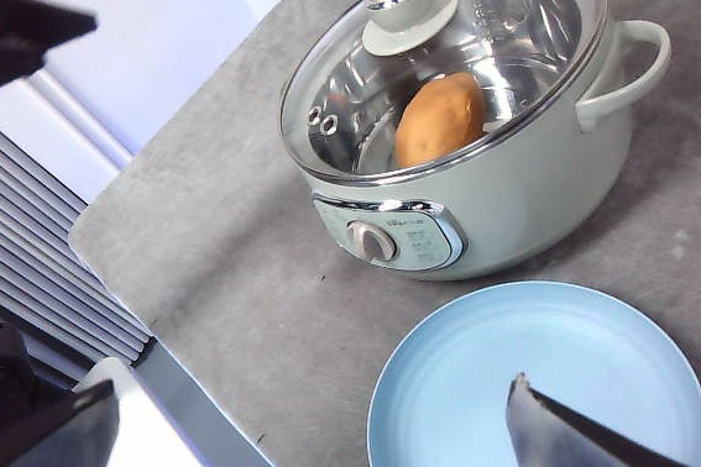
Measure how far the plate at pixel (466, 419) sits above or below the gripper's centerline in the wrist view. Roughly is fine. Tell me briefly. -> Roughly 15 cm down.
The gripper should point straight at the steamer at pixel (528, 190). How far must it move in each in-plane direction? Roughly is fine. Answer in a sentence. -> Go 14 cm to the right and 0 cm up.
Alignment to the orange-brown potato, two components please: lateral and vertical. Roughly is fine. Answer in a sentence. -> Shift it 9 cm to the right and 4 cm up.
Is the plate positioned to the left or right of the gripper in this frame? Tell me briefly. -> Right, that's it.
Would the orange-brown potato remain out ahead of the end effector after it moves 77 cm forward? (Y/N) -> N
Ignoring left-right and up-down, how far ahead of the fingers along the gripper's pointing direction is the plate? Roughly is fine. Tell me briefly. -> 21 cm more.
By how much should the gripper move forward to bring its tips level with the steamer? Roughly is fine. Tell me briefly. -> Approximately 24 cm.
